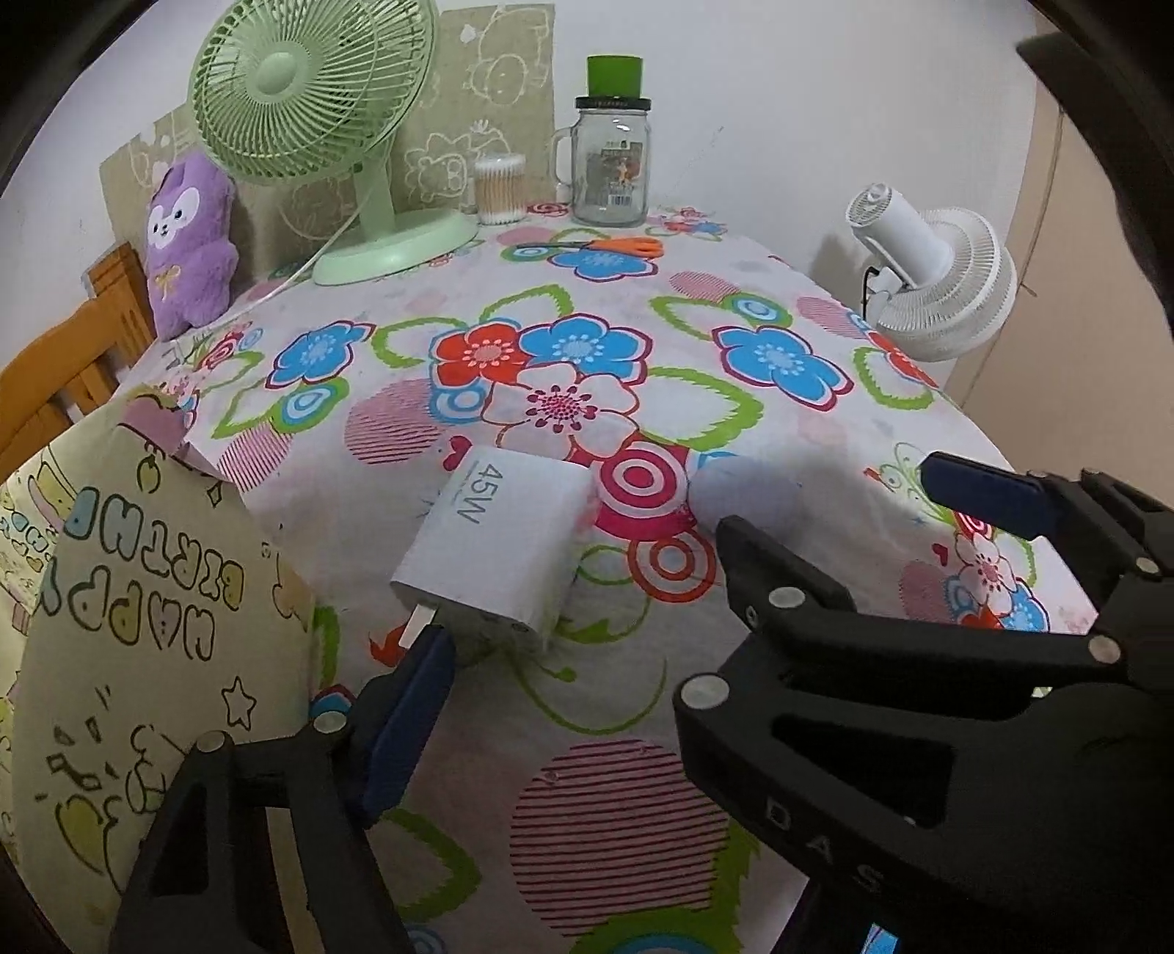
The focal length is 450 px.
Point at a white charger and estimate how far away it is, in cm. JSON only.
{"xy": [491, 564], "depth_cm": 11.9}
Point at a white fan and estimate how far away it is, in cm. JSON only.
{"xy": [943, 296], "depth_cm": 43.3}
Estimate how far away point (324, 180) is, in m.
0.344
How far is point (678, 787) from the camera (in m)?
0.104
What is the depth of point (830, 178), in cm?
48.9
